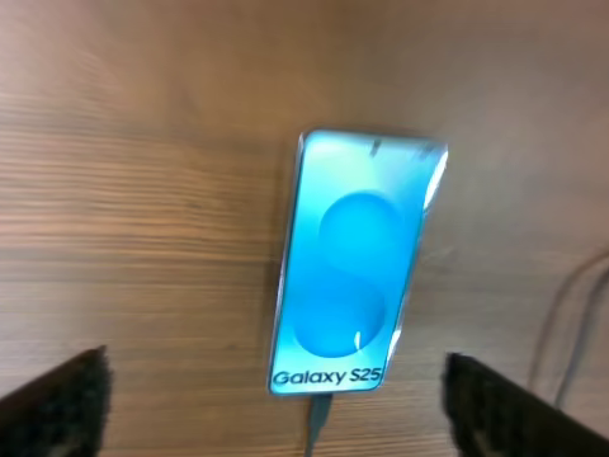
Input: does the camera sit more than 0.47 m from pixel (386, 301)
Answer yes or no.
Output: No
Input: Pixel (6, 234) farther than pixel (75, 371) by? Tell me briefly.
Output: Roughly 0.084 m.
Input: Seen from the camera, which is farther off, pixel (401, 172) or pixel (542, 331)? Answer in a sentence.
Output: That's pixel (542, 331).
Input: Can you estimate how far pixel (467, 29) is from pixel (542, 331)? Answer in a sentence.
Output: I get 0.196 m.
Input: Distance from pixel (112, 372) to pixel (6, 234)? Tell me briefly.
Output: Approximately 0.083 m.
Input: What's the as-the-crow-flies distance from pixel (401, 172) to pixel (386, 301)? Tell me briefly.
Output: Approximately 0.070 m.
